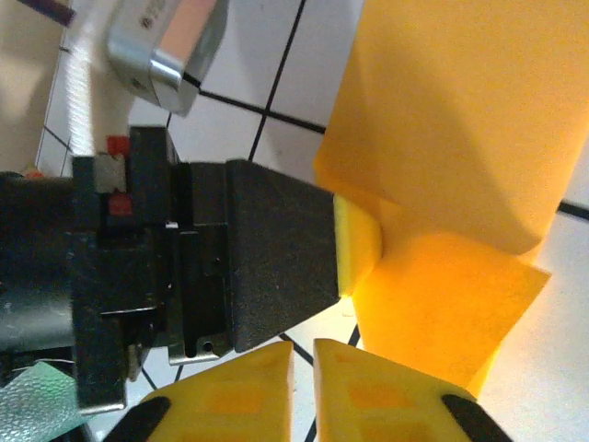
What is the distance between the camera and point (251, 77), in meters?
about 0.211 m
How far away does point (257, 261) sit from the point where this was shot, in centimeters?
about 10.9 cm
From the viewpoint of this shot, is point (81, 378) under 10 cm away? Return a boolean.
true
